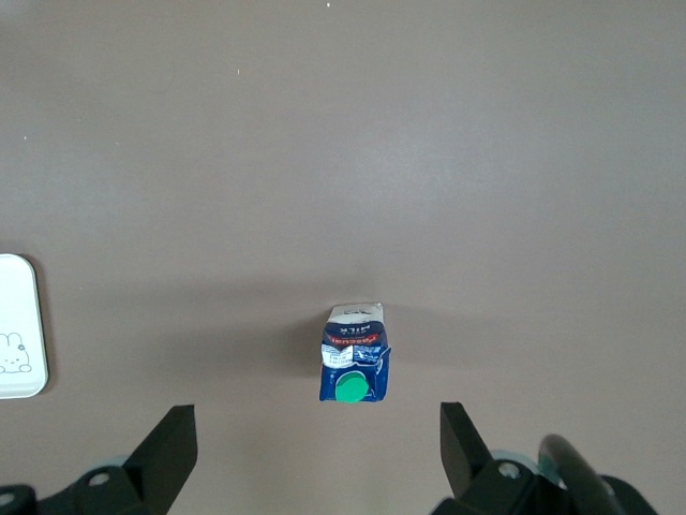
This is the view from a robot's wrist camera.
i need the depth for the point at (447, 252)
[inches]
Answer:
23.9 inches.
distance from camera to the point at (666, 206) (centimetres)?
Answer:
59.5 centimetres.
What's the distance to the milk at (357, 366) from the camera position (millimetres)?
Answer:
426 millimetres.
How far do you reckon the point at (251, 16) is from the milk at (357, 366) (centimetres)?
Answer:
49.5 centimetres.
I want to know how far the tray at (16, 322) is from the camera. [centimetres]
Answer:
62.0 centimetres.
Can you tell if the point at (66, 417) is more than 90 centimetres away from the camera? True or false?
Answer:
False.
